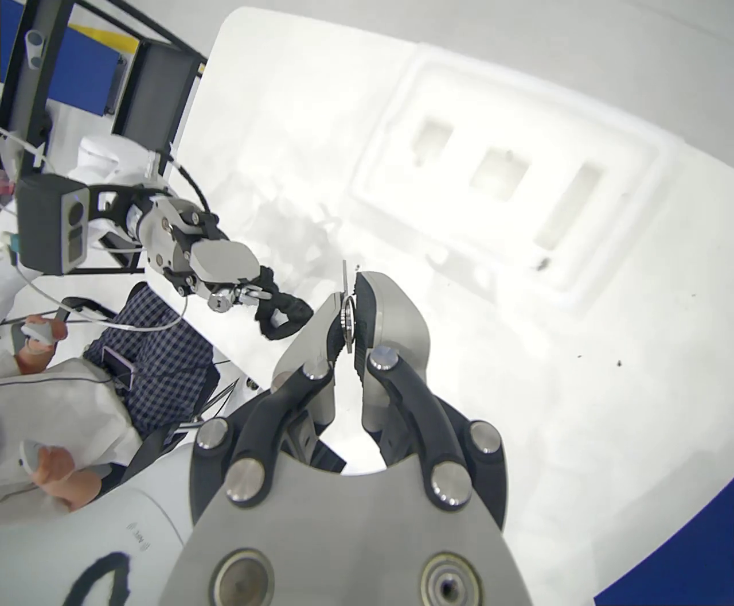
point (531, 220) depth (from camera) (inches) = 12
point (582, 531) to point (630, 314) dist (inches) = 12
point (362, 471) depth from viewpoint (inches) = 17
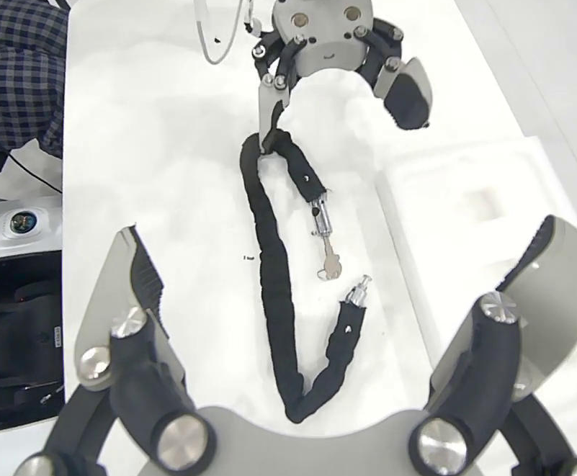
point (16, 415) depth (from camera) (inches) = 26
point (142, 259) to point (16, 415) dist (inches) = 30
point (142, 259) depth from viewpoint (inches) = 4
